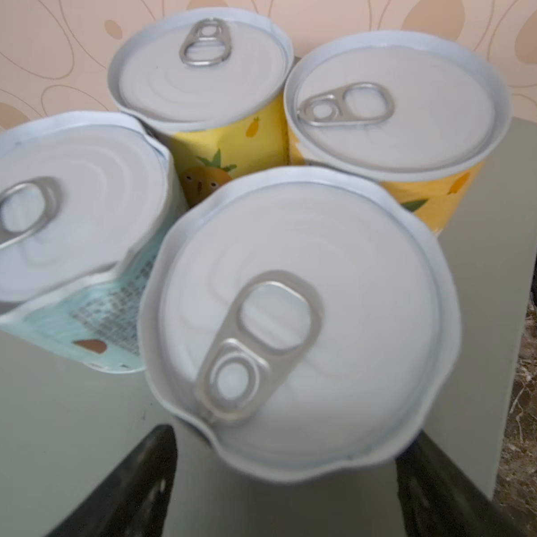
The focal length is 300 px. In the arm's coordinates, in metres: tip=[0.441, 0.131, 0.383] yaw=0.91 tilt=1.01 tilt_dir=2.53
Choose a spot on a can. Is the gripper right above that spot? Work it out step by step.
Can: at (197, 75)
Going straight down, the gripper lands at: (281, 437)
Gap right in the picture ≈ -0.031 m
Gap up in the picture ≈ 0.119 m
Picture right, in the arm's axes = (cos(yaw), sin(yaw)) = (cos(0.91), sin(0.91)) = (0.614, 0.790)
Picture up, in the arm's axes = (-sin(yaw), cos(yaw)) = (-0.790, 0.614)
Move = gap right · picture right + gap up · picture up = -0.031 · (0.614, 0.790) + 0.119 · (-0.790, 0.614) = (-0.113, 0.049) m
Target = tip + move = (0.441, 0.131) + (-0.113, 0.049) = (0.328, 0.180) m
Length of the move = √((-0.113)² + 0.049²) = 0.123 m
Lined up (within 0.02 m)? 0.123 ≥ 0.02, so no
